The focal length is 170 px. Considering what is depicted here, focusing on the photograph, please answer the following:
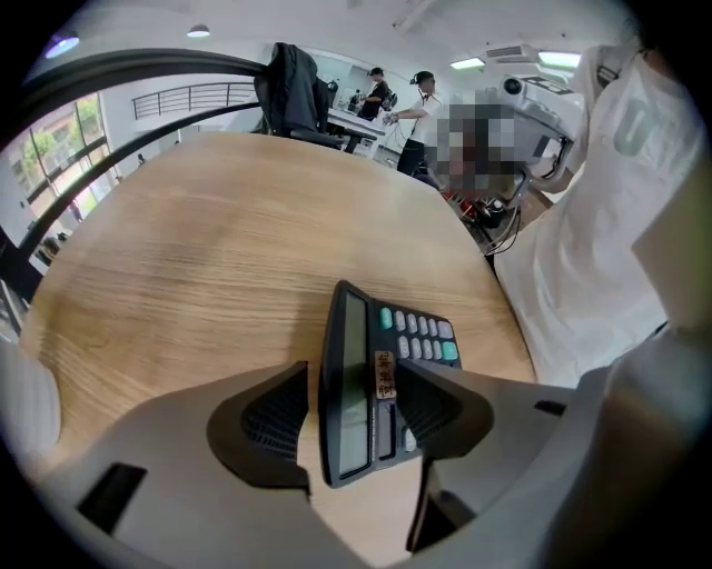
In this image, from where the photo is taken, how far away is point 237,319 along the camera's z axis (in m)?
0.12

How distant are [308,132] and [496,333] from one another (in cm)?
93.1

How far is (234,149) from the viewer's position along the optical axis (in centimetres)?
27.2

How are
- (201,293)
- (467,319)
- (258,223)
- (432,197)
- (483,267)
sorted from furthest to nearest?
(432,197), (483,267), (467,319), (258,223), (201,293)

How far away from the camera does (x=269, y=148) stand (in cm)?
31.5

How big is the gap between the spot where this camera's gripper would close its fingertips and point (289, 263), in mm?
117

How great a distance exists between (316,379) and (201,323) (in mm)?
102

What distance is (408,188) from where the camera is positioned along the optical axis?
16.87 inches

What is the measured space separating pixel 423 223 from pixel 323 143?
621mm

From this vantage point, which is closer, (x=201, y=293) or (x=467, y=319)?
(x=201, y=293)

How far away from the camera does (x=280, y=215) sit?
19.9 centimetres

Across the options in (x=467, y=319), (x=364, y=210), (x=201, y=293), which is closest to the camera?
(x=201, y=293)

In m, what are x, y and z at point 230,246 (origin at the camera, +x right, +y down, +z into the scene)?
(-0.129, -0.037, 0.151)

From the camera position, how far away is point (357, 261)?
0.20 m

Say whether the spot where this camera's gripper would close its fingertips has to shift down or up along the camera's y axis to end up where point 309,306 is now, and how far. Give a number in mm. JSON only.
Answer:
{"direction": "up", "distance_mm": 31}

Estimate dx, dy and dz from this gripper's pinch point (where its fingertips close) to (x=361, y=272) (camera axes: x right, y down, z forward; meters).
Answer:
(-0.001, -0.063, 0.082)

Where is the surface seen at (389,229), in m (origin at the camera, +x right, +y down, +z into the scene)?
(0.058, -0.086, 0.266)

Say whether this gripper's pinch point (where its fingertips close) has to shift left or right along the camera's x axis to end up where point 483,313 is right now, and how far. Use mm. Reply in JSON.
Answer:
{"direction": "right", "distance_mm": 206}

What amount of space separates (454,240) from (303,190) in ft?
1.08

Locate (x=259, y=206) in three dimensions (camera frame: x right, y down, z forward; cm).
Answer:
(-12.6, -10.1, 19.6)

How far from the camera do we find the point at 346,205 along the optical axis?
0.26 metres

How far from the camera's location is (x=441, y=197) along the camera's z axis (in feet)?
1.68

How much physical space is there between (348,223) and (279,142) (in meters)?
0.36

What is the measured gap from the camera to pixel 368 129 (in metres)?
1.28

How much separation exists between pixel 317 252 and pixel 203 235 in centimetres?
13.3

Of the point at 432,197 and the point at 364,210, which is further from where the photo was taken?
the point at 432,197

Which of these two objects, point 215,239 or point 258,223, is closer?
point 215,239
